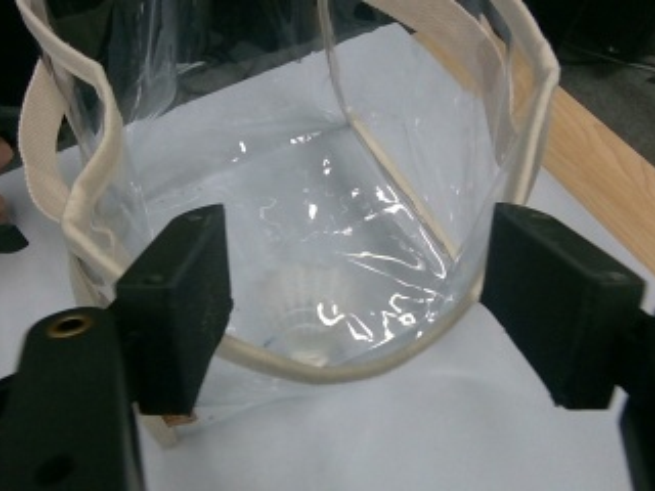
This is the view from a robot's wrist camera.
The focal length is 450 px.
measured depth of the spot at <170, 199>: 39.5 centimeters
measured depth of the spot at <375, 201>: 37.9 centimeters
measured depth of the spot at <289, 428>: 29.5 centimeters
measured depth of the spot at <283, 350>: 32.0 centimeters
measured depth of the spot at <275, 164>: 40.6 centimeters
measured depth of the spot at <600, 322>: 7.4 centimeters
